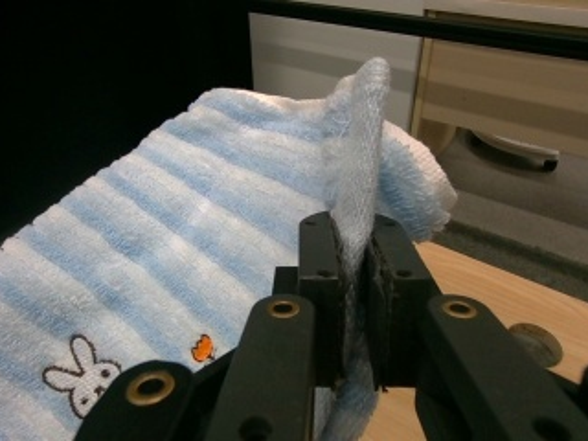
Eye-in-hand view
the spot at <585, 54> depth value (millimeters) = 761
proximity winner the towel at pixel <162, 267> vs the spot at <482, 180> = towel at pixel <162, 267>
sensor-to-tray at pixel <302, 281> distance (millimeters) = can't see any tray
